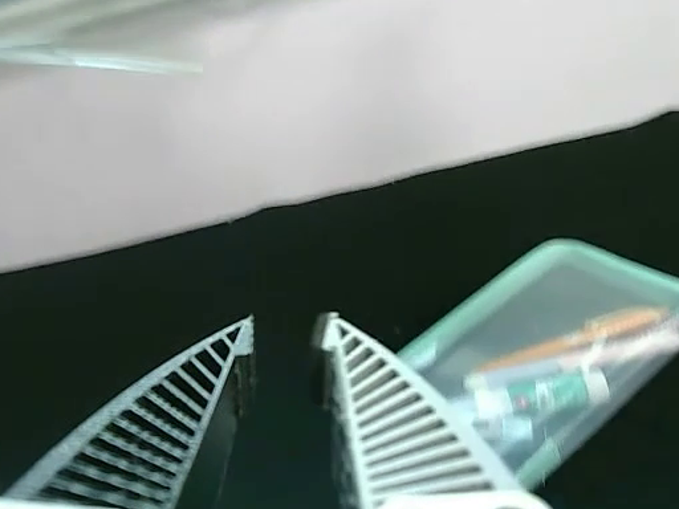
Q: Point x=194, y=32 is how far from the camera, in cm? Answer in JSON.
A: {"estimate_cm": 50.7}
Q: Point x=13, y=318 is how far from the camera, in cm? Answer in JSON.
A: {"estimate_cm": 51.0}
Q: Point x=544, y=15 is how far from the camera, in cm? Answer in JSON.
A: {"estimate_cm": 54.8}
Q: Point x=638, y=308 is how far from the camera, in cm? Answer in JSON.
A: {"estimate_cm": 44.1}
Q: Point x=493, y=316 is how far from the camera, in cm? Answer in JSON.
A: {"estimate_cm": 44.7}
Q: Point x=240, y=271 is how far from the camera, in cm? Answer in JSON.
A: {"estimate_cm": 50.7}
